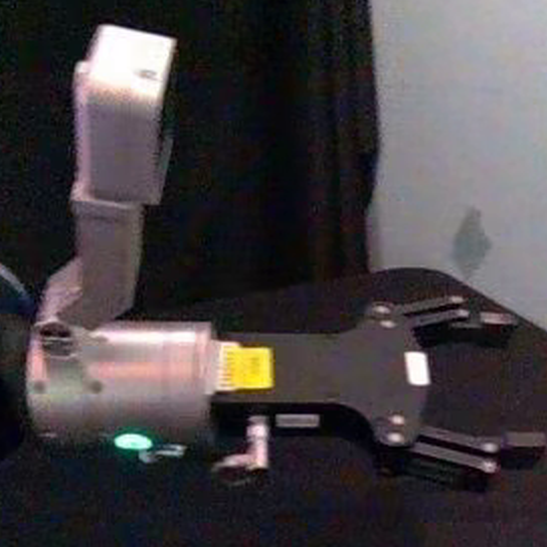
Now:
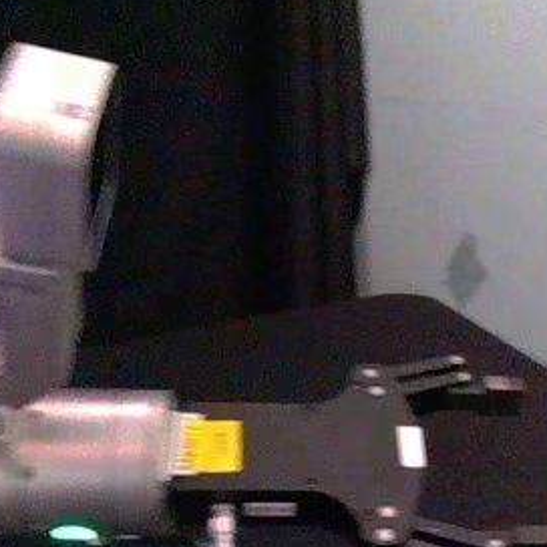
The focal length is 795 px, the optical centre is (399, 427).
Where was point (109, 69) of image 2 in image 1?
[171, 43]
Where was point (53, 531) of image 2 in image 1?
[117, 439]
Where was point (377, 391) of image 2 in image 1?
[388, 324]
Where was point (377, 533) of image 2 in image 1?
[388, 436]
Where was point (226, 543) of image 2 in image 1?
[261, 447]
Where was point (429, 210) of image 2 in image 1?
[436, 189]
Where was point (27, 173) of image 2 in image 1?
[110, 123]
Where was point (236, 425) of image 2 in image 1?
[267, 351]
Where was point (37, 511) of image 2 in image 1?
[105, 419]
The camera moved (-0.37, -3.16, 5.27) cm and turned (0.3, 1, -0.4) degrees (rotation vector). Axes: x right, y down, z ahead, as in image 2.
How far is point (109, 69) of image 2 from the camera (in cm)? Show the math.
Match in image 1: (171, 43)
Lens distortion: small
With the camera's turn undone = (171, 43) rotated by (-0.3, -1, 0.4) degrees = (159, 45)
Parallax in x = 159 − 109 = 50 px
Pixels from centre = 159 − 399 = -240 px
Depth = (focal length × move right − pixels from centre × move ahead) ÷ parallax = (795 × (-0.37) − (-240) × 5.27) ÷ 50 = (-294.15 − (-1264.8)) ÷ 50 = 970.65 ÷ 50 = 19.4 cm
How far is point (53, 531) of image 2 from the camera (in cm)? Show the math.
Match in image 1: (117, 439)
Lens distortion: small
With the camera's turn undone = (117, 439) rotated by (-0.3, -1, 0.4) degrees = (101, 441)
Parallax in y = 441 − 531 = -90 px
Pixels from centre = 441 − 427 = 14 px
Depth = (focal length × move down − pixels from centre × move ahead) ÷ parallax = (795 × (-3.16) − 14 × 5.27) ÷ (-90) = (-2512.2 − 73.78) ÷ (-90) = -2585.98 ÷ (-90) = 28.7 cm
